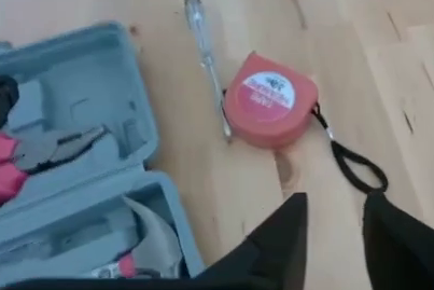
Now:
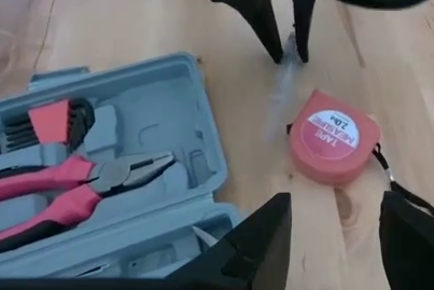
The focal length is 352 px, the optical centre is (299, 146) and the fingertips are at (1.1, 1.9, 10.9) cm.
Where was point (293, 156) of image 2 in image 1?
[229, 121]
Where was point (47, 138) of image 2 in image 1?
out of view
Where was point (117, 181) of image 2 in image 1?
[44, 157]
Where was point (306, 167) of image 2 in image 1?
[242, 131]
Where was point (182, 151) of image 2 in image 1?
[115, 122]
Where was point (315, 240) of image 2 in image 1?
[255, 204]
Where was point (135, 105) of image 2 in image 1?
[63, 78]
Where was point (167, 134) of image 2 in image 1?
[99, 106]
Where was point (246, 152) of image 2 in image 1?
[182, 120]
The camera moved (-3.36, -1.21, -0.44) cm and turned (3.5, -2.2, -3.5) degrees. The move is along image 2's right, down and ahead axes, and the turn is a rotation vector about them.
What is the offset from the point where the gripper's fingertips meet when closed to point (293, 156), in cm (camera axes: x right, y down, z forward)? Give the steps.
Match in image 1: (229, 121)
Lens distortion: small
Without the rotation = (229, 121) rotated by (-3.5, 2.2, 3.5) degrees = (244, 139)
Shift in x = 244 − 293 = -49 px
Pixels from centre = 244 − 299 = -55 px
Depth = (focal length × move right − pixels from centre × move ahead) / shift = (352 × (-3.36) − (-55) × (-0.44)) / (-49) = (-1182.72 − 24.2) / (-49) = -1206.92 / (-49) = 24.6 cm
Right of the camera = (x − centre x) × depth / focal length = (293 − 299) × 24.6 / 352 = -0.4 cm
Down from the camera = (y − centre y) × depth / focal length = (156 − 146) × 24.6 / 352 = 0.7 cm
From the fingertips = (right, down, depth) − fingertips = (-0.4, 0.7, 24.6) − (1.1, 1.9, 10.9) = (-1.5, -1.2, 13.7) cm
Between the fingers? no
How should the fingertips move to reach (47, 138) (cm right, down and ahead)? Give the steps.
Match in image 1: out of view, so can't triangulate
Depth ≈ 24.5 cm
Right of the camera ≈ -17.8 cm
Down from the camera ≈ -0.6 cm
From the fingertips = (right, down, depth) − fingertips = (-17.8, -0.6, 24.5) − (1.1, 1.9, 10.9) = (-18.9, -2.5, 13.6) cm
Between the fingers? no
